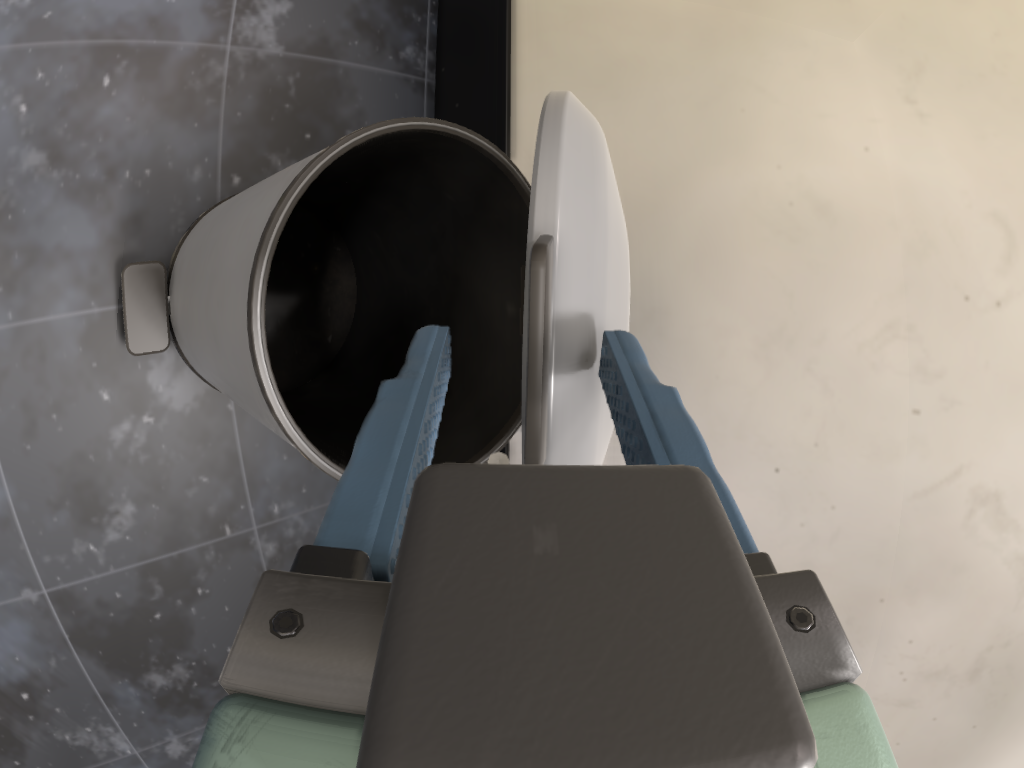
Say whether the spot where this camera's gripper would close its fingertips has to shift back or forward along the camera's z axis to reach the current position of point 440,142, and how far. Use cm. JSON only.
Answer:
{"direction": "forward", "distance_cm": 15.0}

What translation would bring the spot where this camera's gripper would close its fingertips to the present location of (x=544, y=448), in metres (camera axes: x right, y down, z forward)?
(0.006, 0.032, -0.004)

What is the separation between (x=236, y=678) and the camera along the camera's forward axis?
0.152ft

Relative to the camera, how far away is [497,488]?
1.86 inches

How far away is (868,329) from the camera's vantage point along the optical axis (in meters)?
0.358

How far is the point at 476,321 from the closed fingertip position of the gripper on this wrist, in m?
0.302

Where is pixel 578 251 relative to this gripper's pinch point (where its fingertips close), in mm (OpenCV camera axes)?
(18, -34, -2)

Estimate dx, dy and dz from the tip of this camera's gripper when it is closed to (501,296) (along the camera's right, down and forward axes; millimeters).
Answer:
(-14, -66, 272)

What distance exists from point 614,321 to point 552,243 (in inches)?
2.12

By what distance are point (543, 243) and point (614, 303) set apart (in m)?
0.062

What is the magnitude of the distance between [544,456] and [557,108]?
0.137 metres

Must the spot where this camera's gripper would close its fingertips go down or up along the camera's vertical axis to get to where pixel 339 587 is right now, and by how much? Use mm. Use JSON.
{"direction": "down", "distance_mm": 38}

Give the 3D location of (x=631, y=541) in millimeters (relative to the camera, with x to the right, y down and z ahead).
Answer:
(10, 14, 41)

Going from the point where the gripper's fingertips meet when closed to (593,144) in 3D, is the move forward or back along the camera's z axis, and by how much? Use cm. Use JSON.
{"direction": "forward", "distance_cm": 1.9}

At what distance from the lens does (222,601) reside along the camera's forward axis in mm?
553

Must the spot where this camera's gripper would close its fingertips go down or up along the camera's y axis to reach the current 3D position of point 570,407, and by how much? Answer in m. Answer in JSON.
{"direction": "down", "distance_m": 0.019}

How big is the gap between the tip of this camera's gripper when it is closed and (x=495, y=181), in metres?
0.240

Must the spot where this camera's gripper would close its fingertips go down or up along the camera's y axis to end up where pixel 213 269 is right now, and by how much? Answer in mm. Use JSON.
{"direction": "up", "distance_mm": 67}

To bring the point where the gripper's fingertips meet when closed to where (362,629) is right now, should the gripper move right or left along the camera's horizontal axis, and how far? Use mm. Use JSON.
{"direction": "left", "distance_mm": 23}

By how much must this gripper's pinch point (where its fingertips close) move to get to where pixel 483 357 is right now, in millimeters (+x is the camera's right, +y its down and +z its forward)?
(-30, -12, 282)
